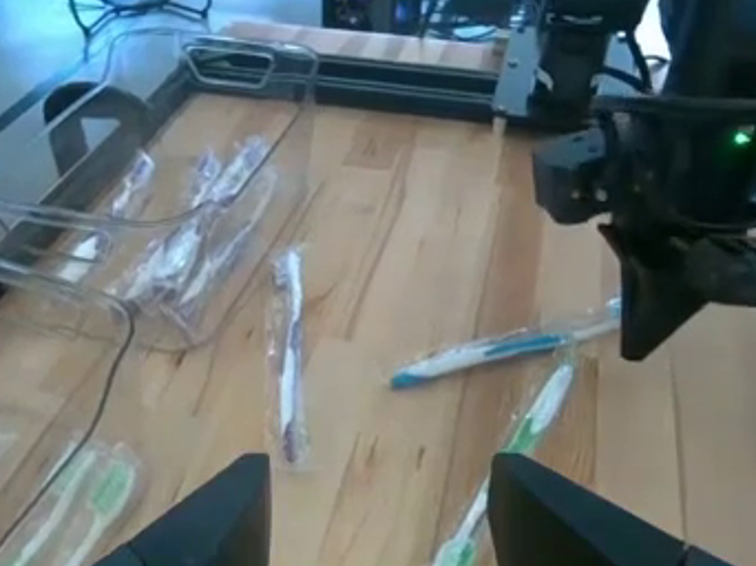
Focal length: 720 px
My fingers vs the blue toothbrush near 502,352: how far apart, left to right? Say it as you would aloud. ten centimetres right
What distance lies between the green toothbrush near 527,430 and the tips of the gripper? Say it as you would aloud. thirty-two centimetres
Along the tool's pointing axis, how far past the tip is the blue toothbrush near 502,352? Say it as you would aloud. thirty-three centimetres
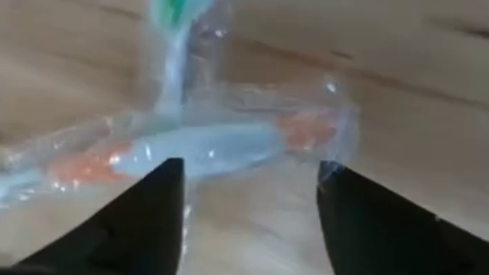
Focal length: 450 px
My fingers vs the orange toothbrush near 148,151: how far apart, left to right? Say it as you would aloud. three centimetres left
Along the tool's pointing axis, how far past the tip is the orange toothbrush near 148,151? Say it as you would aloud. three centimetres
